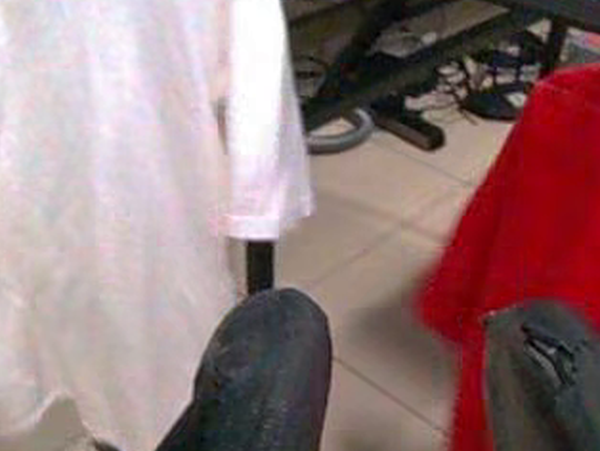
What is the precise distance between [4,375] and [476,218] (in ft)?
1.315

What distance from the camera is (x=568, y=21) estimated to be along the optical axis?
38.2 cm

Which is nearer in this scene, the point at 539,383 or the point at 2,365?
the point at 539,383

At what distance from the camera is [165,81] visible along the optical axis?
0.483 m

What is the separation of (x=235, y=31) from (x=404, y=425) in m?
0.626

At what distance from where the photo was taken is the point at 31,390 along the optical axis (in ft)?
2.054

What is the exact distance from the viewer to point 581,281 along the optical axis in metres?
0.326

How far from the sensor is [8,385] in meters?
0.608

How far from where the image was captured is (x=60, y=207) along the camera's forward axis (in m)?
0.528

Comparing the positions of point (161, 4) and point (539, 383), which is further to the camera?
point (161, 4)

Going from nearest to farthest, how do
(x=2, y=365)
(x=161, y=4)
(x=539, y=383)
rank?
(x=539, y=383) < (x=161, y=4) < (x=2, y=365)

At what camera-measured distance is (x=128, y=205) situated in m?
0.525

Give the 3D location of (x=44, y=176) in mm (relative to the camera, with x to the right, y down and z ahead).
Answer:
(-166, -31, 516)

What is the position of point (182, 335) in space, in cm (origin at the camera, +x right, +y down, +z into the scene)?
(-8.8, 8.4, 58.3)

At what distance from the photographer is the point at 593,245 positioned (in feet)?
1.039

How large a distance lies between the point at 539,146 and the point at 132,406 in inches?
16.56

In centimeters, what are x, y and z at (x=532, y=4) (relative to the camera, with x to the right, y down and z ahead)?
(11.8, -11.1, 39.1)

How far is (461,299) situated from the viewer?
419 millimetres

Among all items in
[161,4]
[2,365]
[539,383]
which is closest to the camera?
[539,383]

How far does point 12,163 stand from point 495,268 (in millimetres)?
318

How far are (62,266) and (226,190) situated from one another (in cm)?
13.5

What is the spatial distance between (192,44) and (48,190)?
0.140m
